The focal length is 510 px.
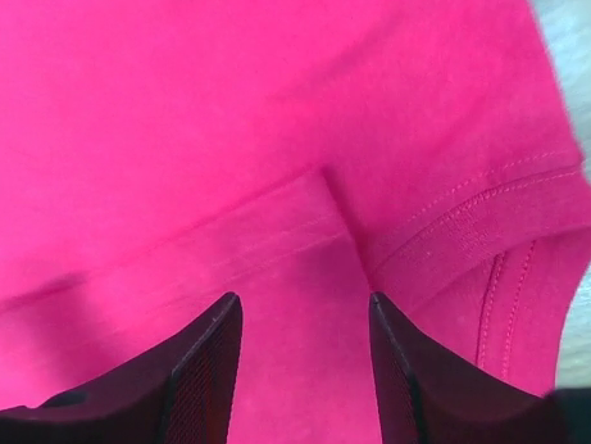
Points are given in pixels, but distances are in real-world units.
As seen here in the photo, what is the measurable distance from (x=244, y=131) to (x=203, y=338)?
0.288ft

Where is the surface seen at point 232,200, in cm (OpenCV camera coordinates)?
(-2.2, -0.7, 18.1)

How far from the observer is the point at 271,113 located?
0.563 feet

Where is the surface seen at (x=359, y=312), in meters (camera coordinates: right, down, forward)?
(0.023, 0.032, 0.176)

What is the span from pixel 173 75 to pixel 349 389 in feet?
0.421

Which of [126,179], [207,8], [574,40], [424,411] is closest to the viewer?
[424,411]

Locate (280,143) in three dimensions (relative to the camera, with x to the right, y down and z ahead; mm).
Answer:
(-5, -27, 172)

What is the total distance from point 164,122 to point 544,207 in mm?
132

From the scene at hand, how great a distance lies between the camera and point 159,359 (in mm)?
96

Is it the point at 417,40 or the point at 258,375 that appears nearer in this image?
the point at 417,40

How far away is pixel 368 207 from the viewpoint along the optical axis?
0.552ft

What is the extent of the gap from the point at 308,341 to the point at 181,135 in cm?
8.7

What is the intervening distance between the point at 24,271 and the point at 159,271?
0.201 ft

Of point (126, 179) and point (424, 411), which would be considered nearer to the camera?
point (424, 411)

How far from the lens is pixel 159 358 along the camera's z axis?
0.317 feet

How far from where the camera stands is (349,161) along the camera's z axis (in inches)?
6.59

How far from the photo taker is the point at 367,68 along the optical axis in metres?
0.160

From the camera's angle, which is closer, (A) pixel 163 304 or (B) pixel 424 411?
(B) pixel 424 411

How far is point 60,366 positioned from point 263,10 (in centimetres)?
16.3

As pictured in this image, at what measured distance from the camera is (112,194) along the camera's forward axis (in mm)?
193

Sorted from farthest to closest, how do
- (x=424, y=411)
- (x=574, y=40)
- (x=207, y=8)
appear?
(x=207, y=8) → (x=574, y=40) → (x=424, y=411)

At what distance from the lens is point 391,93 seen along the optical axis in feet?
0.524

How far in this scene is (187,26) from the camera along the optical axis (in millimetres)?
174
